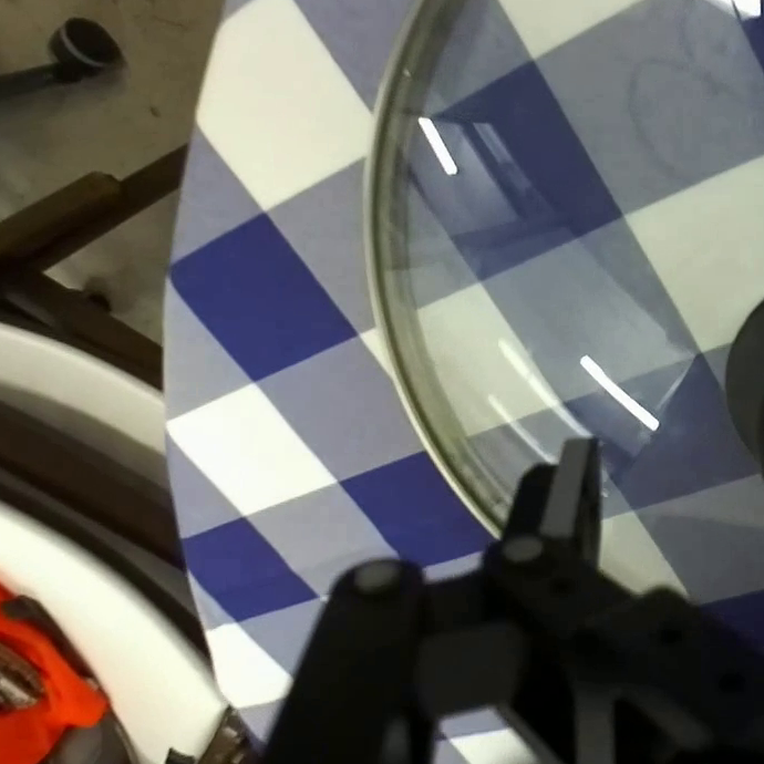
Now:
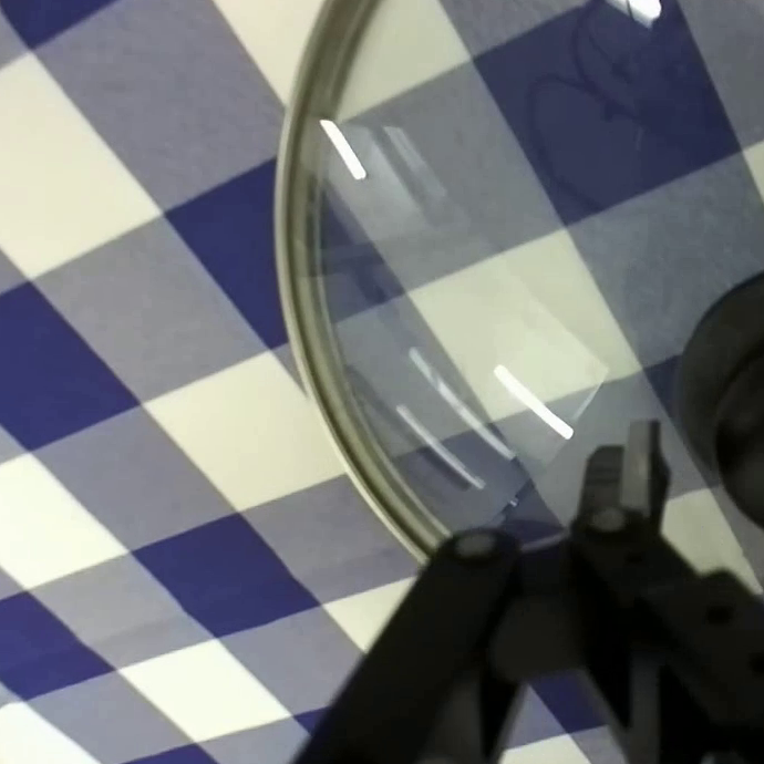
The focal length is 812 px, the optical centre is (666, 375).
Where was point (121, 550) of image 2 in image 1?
[330, 481]
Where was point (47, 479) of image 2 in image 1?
[268, 409]
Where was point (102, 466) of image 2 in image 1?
[318, 397]
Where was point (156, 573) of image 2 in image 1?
[361, 503]
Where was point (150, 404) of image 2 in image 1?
[365, 336]
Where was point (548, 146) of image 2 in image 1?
out of view
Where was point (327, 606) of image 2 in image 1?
hidden
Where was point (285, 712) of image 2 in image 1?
hidden
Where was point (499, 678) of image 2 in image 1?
on the gripper
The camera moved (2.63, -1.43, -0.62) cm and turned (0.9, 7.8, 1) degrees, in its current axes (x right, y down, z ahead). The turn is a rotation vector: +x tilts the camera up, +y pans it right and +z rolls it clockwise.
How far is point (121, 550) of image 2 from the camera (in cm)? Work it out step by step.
In image 1: (330, 481)
Lens distortion: small
Corrected for the turn = (330, 481) rotated by (-0.9, -7.8, -1) degrees = (193, 509)
Parallax in x = 193 − 121 = 72 px
Pixels from centre = 193 − 666 = -473 px
Depth = (focal length × move right − pixels from centre × move ahead) ÷ parallax = (812 × 2.63 − (-473) × (-0.62)) ÷ 72 = (2135.56 − 293.26) ÷ 72 = 1842.3 ÷ 72 = 25.6 cm
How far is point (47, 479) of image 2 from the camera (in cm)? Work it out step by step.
In image 1: (268, 409)
Lens distortion: small
Corrected for the turn = (268, 409) rotated by (-0.9, -7.8, -1) degrees = (121, 434)
Parallax in x = 121 − 47 = 74 px
Pixels from centre = 121 − 666 = -545 px
Depth = (focal length × move right − pixels from centre × move ahead) ÷ parallax = (812 × 2.63 − (-545) × (-0.62)) ÷ 74 = (2135.56 − 337.9) ÷ 74 = 1797.66 ÷ 74 = 24.3 cm
